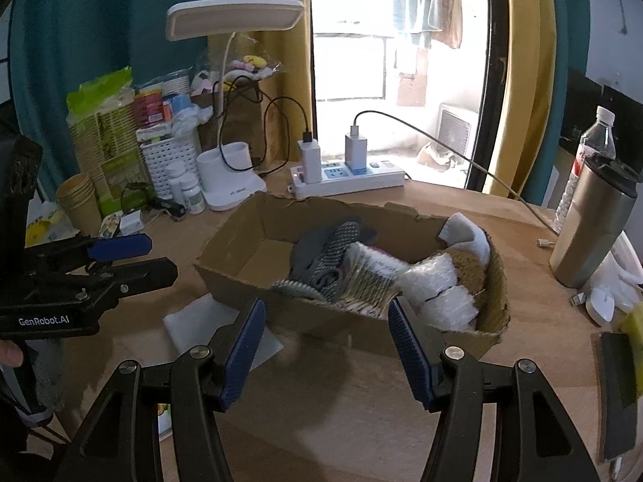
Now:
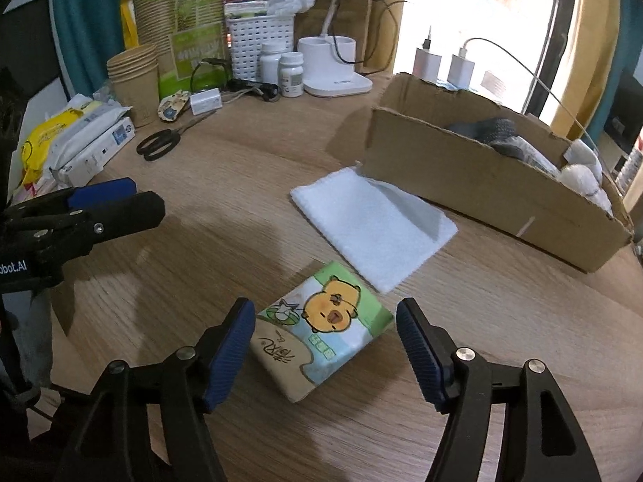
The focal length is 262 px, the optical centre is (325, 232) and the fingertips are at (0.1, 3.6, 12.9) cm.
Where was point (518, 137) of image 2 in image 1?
[356, 242]
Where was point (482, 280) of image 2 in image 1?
[298, 393]
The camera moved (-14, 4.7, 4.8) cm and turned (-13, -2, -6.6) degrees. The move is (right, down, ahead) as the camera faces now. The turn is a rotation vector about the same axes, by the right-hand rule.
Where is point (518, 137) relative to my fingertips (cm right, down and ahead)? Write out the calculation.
In image 1: (356, 242)
Lens distortion: too large to triangulate
Depth ≈ 17.9 cm
Right of the camera ≈ 17.6 cm
Down from the camera ≈ -8.7 cm
From the fingertips = (right, down, depth) − fingertips = (17.6, -8.7, 17.9) − (0.1, 3.6, 12.9) = (17.5, -12.3, 5.0) cm
Between the fingers? no
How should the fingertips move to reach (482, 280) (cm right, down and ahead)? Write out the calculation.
In image 1: (298, 393)
Lens distortion: too large to triangulate
Depth ≈ 15.9 cm
Right of the camera ≈ 11.1 cm
Down from the camera ≈ 3.3 cm
From the fingertips = (right, down, depth) − fingertips = (11.1, 3.3, 15.9) − (0.1, 3.6, 12.9) = (11.0, -0.3, 3.0) cm
Between the fingers? no
